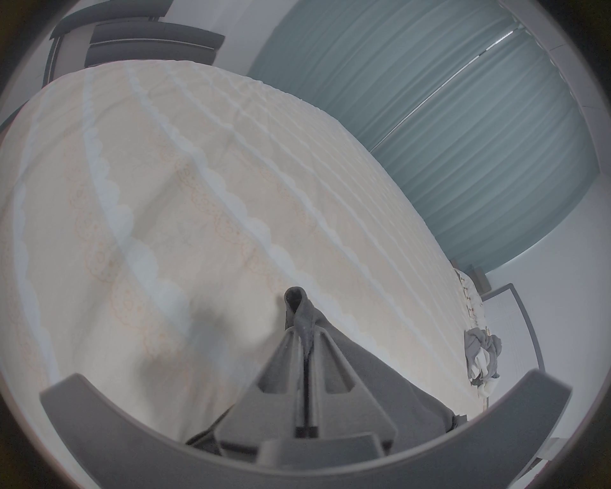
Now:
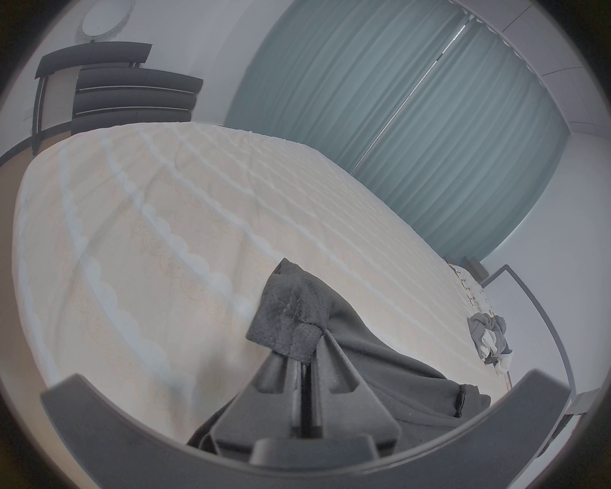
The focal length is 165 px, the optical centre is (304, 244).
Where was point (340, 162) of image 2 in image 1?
[361, 138]
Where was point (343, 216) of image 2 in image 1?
[350, 182]
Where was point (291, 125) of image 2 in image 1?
[314, 92]
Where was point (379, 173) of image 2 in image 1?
[400, 158]
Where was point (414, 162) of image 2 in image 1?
[439, 153]
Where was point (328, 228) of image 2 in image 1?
[326, 188]
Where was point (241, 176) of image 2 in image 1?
[226, 111]
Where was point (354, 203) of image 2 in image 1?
[367, 175]
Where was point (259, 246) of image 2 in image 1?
[207, 184]
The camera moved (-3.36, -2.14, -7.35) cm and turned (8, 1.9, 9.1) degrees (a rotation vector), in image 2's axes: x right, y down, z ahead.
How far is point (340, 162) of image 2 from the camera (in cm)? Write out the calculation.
In image 1: (361, 138)
Lens distortion: too large to triangulate
Estimated depth ≈ 142.0 cm
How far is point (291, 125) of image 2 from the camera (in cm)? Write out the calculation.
In image 1: (314, 92)
Lens distortion: too large to triangulate
Estimated depth ≈ 141.2 cm
